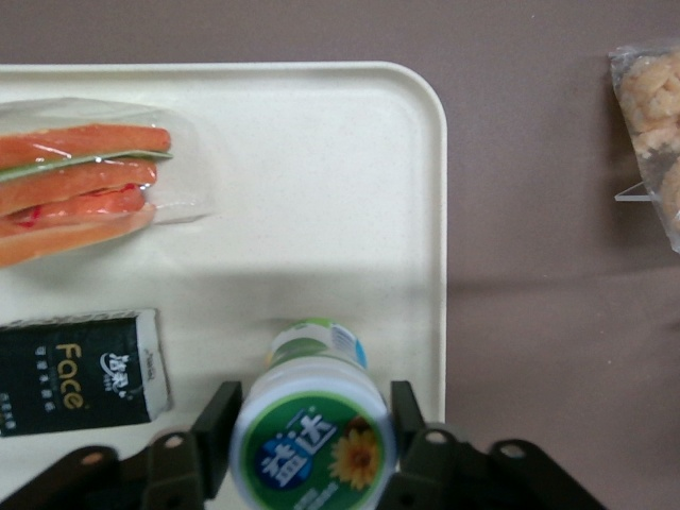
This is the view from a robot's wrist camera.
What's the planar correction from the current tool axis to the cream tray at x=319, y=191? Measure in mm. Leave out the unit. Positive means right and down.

-4, -78

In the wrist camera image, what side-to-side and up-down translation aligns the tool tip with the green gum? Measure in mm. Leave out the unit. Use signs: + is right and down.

-1, 4

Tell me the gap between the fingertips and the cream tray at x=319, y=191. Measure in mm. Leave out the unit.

105

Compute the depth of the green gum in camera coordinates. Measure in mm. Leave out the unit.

131

